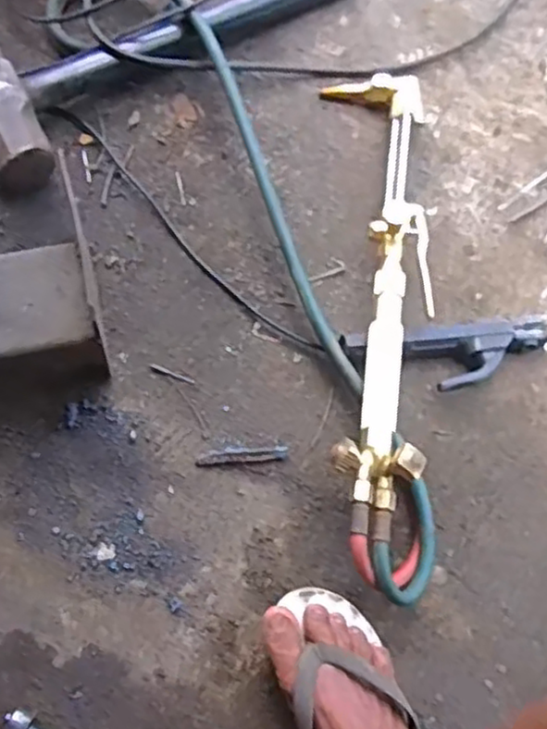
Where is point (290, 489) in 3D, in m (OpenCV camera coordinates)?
(0.014, 0.115, 0.631)

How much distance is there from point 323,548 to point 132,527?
17.1 centimetres

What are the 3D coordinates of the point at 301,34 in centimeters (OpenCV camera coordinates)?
(2.3, -34.3, 80.7)

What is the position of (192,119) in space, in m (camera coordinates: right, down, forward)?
(-0.088, -0.248, 0.757)

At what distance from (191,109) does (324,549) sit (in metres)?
0.469

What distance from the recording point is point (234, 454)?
63.1 cm

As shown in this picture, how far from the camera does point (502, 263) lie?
73.7cm

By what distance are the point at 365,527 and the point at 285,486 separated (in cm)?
9.6

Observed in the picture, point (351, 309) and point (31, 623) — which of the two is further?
point (351, 309)

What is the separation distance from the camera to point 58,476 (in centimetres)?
61.1

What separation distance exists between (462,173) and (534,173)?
70mm

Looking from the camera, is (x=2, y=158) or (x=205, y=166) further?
(x=205, y=166)

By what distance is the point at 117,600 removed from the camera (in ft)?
1.909

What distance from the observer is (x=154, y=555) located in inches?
23.56

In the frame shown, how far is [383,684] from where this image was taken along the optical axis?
54.4 centimetres

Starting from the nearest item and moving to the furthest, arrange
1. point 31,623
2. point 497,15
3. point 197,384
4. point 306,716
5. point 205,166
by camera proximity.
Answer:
point 306,716
point 31,623
point 197,384
point 205,166
point 497,15

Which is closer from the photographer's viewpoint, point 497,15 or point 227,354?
point 227,354

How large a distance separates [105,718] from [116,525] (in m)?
0.165

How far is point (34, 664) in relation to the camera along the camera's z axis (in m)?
0.552

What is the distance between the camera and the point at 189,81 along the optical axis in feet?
2.513

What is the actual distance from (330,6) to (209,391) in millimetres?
450

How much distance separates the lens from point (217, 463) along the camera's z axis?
629mm

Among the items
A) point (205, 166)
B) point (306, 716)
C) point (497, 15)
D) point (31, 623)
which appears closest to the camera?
point (306, 716)
